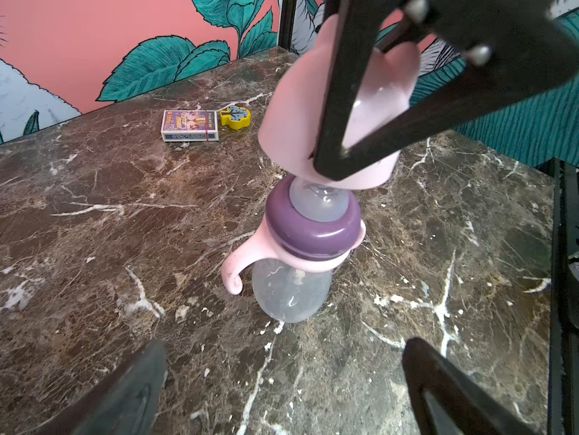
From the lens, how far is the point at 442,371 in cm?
7.8

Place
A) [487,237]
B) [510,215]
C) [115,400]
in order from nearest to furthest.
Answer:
[115,400] → [487,237] → [510,215]

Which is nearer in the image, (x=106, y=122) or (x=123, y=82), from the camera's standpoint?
(x=106, y=122)

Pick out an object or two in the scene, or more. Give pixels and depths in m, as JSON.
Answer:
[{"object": "pink dome cap", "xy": [289, 113], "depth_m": 0.111}, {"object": "small card box", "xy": [189, 125], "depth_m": 0.395}, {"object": "yellow clock-shaped toy", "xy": [236, 117], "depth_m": 0.436}]

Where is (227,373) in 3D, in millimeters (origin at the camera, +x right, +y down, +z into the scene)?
(-57, 134, 226)

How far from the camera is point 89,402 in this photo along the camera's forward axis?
0.06 meters

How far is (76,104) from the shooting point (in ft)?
1.37

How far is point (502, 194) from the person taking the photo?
441mm

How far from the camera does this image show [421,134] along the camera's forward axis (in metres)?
0.09

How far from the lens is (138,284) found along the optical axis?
0.26 m

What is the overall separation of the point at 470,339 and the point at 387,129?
0.30 metres

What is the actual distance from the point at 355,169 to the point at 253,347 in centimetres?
20.6

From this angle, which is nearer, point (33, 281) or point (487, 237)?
point (33, 281)

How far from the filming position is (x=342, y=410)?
225 mm

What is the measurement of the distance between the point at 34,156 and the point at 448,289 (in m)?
0.59

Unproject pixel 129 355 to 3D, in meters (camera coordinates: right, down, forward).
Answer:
(-0.147, 0.118, 0.221)

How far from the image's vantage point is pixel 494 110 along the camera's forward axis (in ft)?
0.24

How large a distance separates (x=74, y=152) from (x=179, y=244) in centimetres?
23.0
